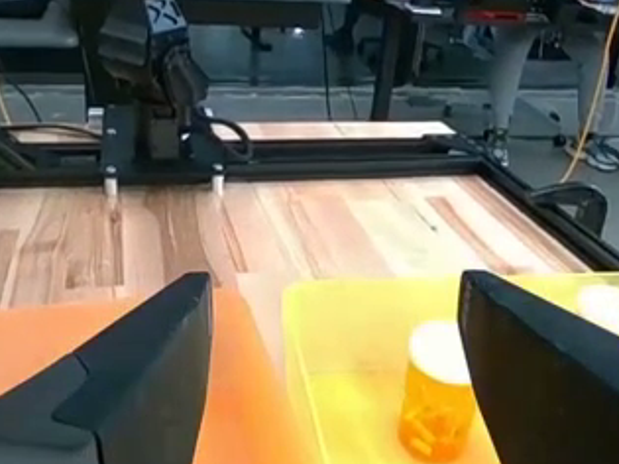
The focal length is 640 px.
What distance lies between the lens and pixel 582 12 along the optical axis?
2437 millimetres

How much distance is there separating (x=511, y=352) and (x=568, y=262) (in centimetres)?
53.8

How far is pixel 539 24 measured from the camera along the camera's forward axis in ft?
8.050

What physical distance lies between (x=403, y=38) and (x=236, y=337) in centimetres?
262.7

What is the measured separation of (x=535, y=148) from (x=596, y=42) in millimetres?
792

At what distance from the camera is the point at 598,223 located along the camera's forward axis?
655mm

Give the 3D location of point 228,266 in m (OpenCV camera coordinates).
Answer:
(-0.066, 0.027, 0.524)

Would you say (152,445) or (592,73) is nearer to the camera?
(152,445)

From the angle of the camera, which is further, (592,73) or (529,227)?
(592,73)

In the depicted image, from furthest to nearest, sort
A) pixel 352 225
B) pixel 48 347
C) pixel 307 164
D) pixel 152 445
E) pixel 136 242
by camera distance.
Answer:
pixel 307 164 → pixel 352 225 → pixel 136 242 → pixel 48 347 → pixel 152 445

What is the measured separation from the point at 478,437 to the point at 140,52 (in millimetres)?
419

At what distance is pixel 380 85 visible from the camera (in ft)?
9.103

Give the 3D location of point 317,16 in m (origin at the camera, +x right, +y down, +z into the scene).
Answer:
(0.013, -0.345, 1.005)

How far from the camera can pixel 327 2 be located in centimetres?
99.5

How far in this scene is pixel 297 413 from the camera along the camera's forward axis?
1.036ft

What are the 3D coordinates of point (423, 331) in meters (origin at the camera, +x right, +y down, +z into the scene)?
(0.062, 0.054, 0.358)

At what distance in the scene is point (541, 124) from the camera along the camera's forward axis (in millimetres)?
3559

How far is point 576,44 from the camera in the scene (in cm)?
276.0

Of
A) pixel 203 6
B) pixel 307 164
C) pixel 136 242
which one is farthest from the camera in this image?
pixel 203 6

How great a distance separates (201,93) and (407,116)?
2.920 meters

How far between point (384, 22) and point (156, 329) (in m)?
2.710

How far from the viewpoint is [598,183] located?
304.1 centimetres

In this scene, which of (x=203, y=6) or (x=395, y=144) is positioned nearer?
(x=395, y=144)
